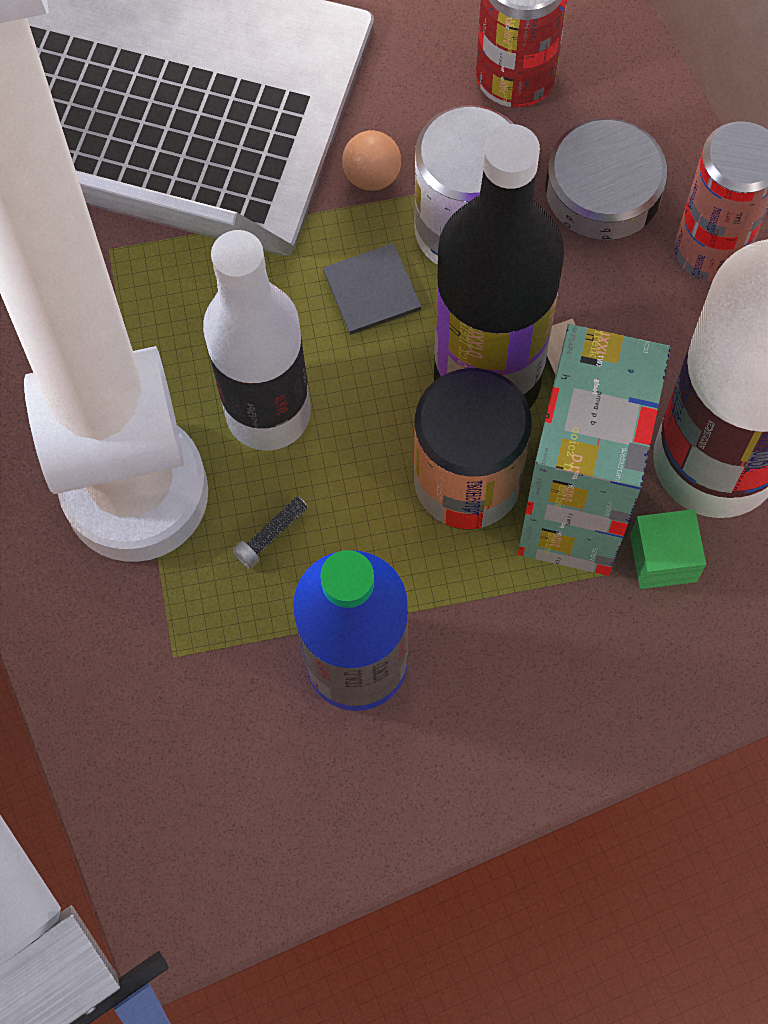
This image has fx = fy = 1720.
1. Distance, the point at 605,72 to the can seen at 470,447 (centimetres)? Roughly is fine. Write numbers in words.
Thirty-eight centimetres.
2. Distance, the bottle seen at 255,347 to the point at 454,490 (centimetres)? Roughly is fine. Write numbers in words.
Sixteen centimetres.
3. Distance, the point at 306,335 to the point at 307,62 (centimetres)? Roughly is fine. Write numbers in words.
Twenty-two centimetres.
